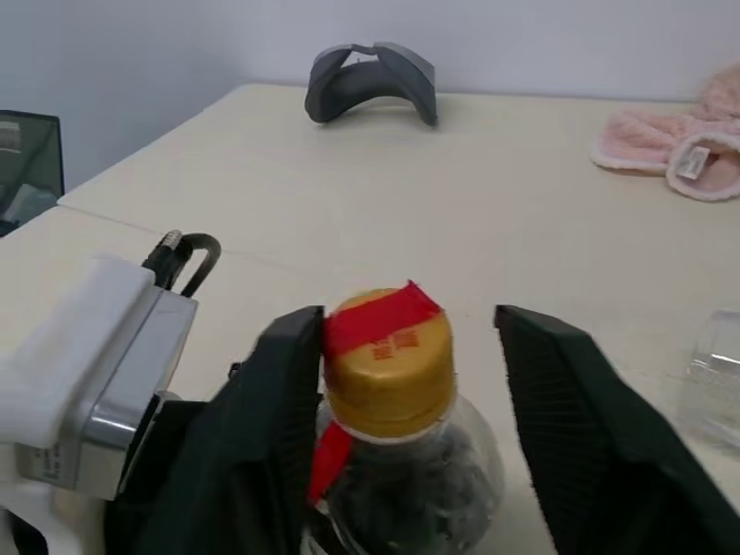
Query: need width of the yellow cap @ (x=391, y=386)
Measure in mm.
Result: 27 mm.
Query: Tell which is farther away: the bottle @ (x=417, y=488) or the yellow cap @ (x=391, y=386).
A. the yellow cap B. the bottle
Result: B. the bottle
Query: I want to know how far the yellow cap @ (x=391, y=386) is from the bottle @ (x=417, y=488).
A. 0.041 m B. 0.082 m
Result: A. 0.041 m
